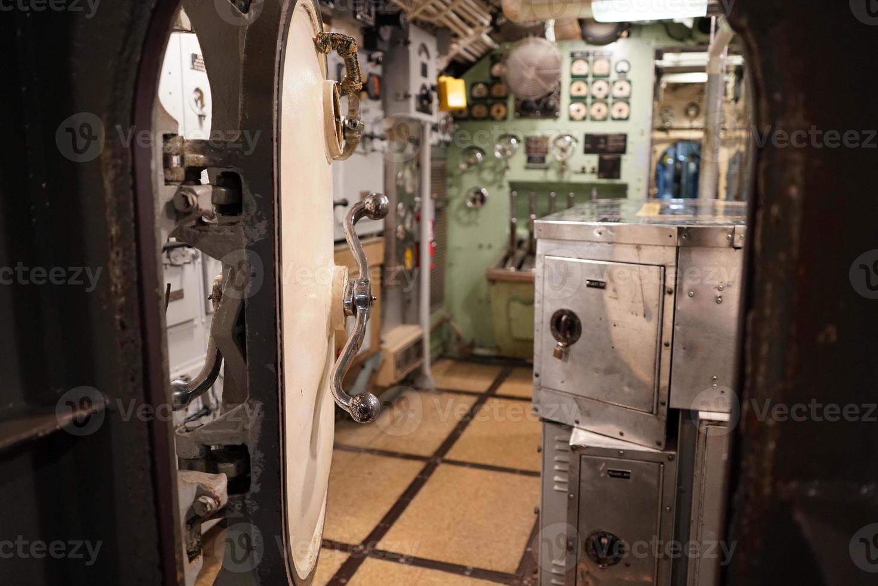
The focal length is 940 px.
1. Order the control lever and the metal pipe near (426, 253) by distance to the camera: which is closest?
Of the control lever and the metal pipe near (426, 253), the shallower in depth is the control lever.
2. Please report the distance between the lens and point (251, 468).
The distance from the camera to point (251, 468) is 5.2 feet.
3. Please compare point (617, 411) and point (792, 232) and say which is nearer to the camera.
Of point (792, 232) and point (617, 411), the one nearer the lens is point (792, 232).
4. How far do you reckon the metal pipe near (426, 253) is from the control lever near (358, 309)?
Straight-line distance, the metal pipe near (426, 253) to the control lever near (358, 309): 8.1 feet.
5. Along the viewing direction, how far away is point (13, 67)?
Point (13, 67) sits 4.7 feet from the camera.
